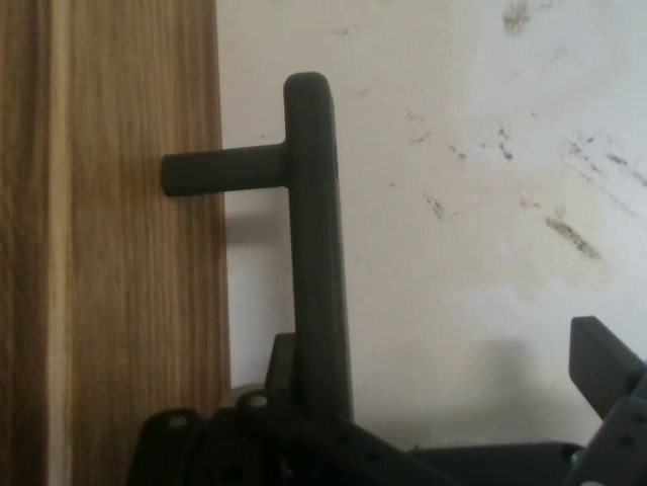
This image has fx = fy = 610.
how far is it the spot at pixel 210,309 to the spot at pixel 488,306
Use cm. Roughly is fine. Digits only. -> 11
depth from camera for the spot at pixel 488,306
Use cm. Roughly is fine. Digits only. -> 24
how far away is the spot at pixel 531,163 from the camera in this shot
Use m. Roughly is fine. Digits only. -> 0.24
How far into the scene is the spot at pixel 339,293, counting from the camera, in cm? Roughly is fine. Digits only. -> 18
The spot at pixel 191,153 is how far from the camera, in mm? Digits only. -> 197
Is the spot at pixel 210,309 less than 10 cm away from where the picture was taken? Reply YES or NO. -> NO
